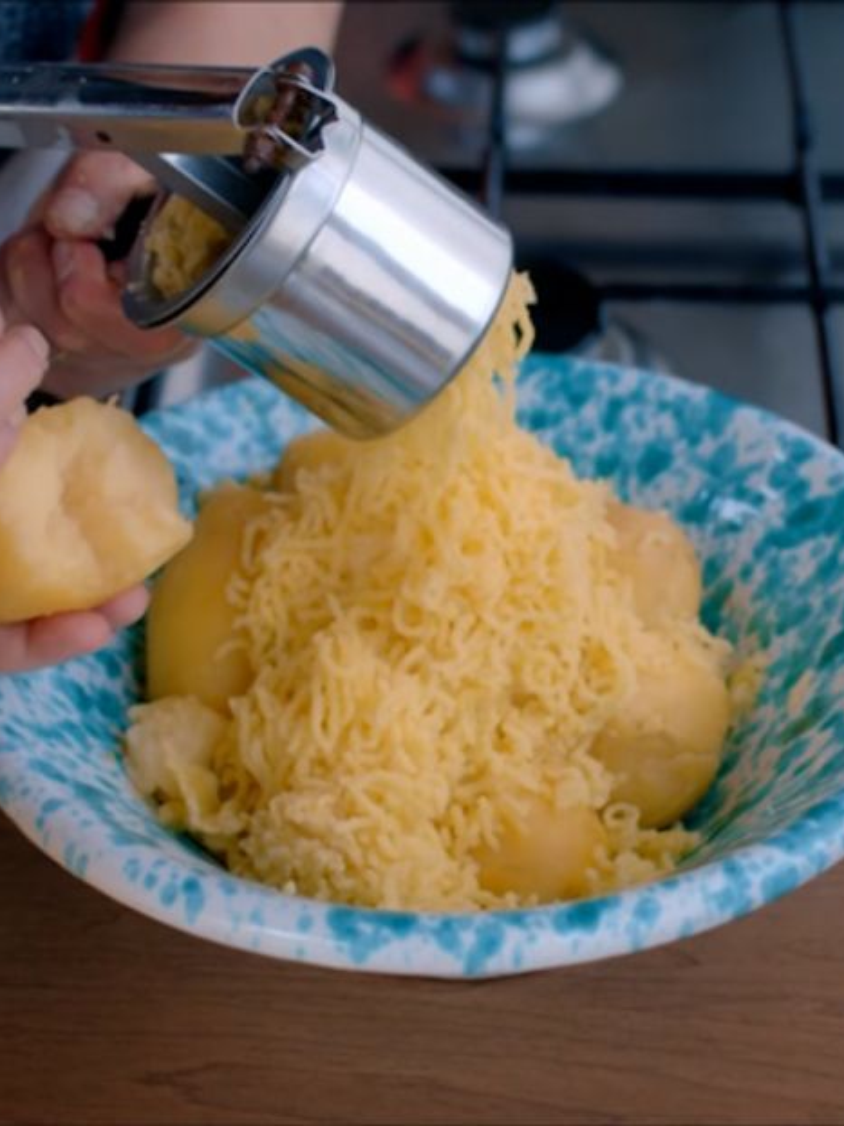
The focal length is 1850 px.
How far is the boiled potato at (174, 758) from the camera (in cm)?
79.9
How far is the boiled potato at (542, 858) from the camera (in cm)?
75.8
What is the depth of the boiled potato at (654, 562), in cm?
86.2
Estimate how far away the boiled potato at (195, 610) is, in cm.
84.0
